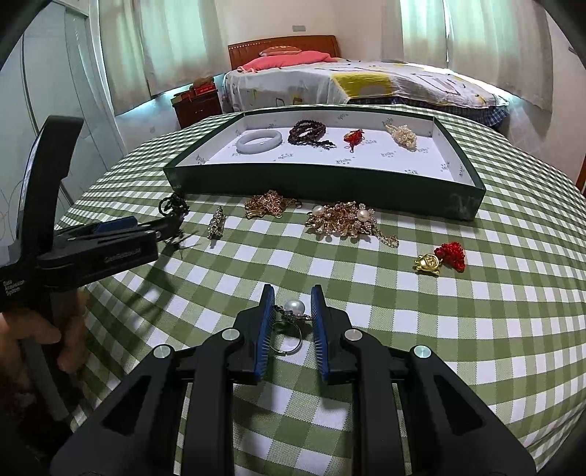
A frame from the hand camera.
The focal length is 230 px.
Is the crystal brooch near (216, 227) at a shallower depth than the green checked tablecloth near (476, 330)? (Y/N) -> N.
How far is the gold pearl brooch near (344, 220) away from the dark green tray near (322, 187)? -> 1.5 in.
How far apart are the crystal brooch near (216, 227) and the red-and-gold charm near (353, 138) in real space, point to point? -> 8.2 in.
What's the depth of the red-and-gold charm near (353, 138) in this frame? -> 10.7 in.
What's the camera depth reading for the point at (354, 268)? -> 5.6 in.
